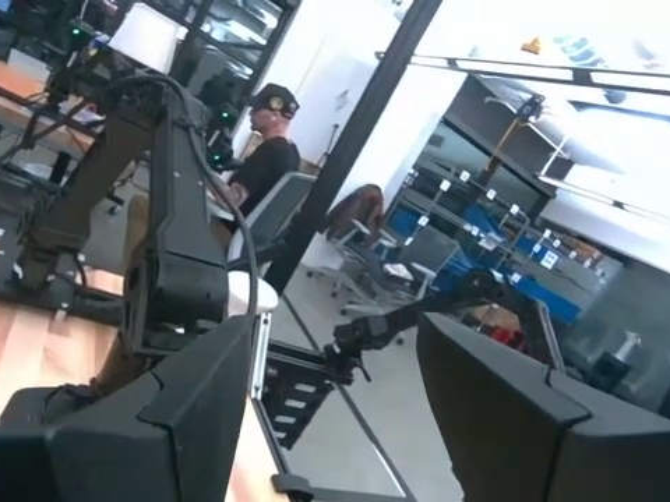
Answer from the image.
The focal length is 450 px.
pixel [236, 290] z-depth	68.4 cm
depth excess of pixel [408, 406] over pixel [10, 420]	296.5 cm
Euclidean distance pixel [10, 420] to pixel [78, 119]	182.6 cm
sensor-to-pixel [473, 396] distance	8.1 cm
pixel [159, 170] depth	38.3 cm
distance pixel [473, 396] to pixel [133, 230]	244.1 cm
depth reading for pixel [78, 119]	180.8 cm
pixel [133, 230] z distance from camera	227.0 cm
